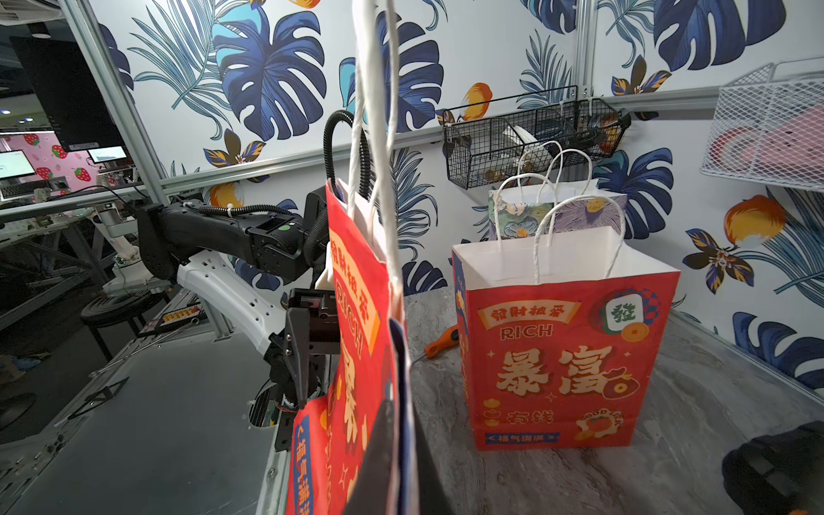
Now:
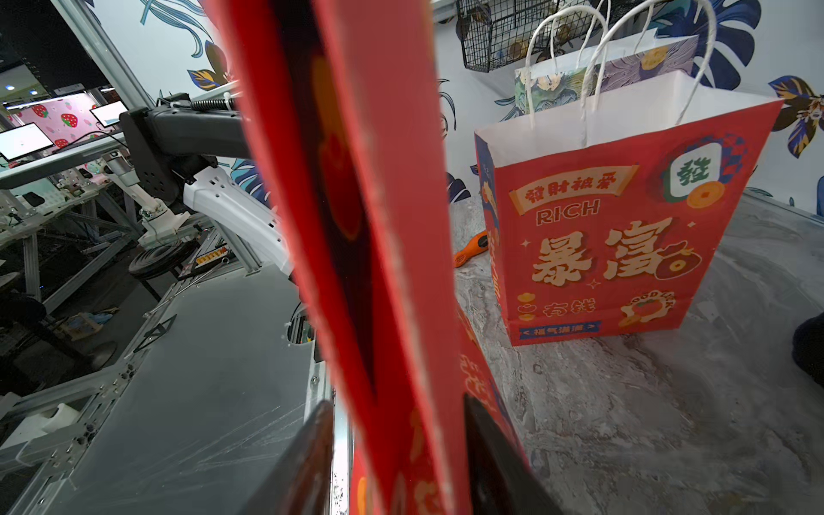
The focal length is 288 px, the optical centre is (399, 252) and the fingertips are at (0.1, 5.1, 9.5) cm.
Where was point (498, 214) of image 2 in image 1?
[468, 324]
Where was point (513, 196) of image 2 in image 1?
[481, 313]
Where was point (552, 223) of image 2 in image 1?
[514, 339]
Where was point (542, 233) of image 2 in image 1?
[505, 347]
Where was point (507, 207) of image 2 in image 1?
[475, 321]
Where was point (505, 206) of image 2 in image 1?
[474, 320]
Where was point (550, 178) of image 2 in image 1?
[512, 303]
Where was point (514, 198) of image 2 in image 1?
[482, 315]
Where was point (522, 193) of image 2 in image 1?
[488, 312]
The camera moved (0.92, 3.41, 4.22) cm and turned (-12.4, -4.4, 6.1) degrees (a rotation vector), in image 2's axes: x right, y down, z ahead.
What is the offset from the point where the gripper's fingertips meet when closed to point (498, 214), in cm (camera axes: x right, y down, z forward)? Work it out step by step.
Same point in image 1: (468, 324)
Lens distortion: small, but non-square pixels can throw off triangulation
Estimated depth ~ 29.8 cm
Right of the camera ~ 10.2 cm
Down from the camera ~ -3.6 cm
From the fingertips = (right, down, depth) - fingertips = (10.2, -3.6, 29.8) - (0.1, 5.1, 9.5) = (10.1, -8.7, 20.3) cm
Between the fingers? no
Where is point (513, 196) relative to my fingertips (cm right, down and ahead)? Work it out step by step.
Same point in image 1: (481, 313)
Lens distortion: small, but non-square pixels can throw off triangulation
Estimated depth ~ 28.1 cm
Right of the camera ~ 11.2 cm
Down from the camera ~ -5.1 cm
From the fingertips = (right, down, depth) - fingertips = (11.2, -5.1, 28.1) - (0.1, 5.1, 9.5) = (11.1, -10.2, 18.6) cm
Between the fingers? no
